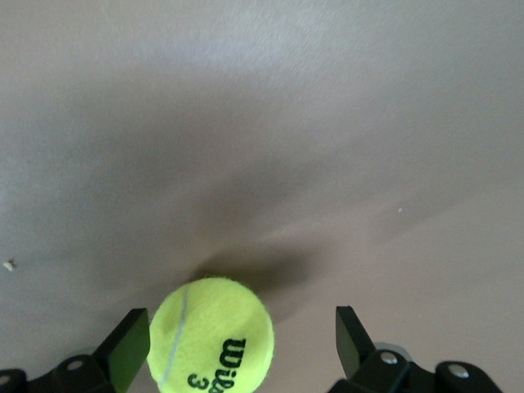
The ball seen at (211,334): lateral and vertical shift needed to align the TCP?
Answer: Roughly 1.4 cm left and 0.2 cm down.
